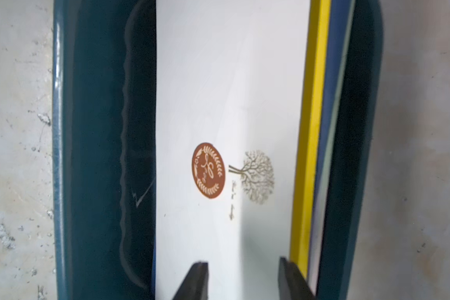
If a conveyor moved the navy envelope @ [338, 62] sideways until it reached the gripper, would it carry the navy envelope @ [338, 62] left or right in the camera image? left
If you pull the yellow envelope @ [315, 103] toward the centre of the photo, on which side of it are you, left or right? left
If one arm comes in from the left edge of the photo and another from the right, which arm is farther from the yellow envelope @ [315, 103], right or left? left
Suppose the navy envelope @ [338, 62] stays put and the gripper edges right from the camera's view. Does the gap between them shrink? yes
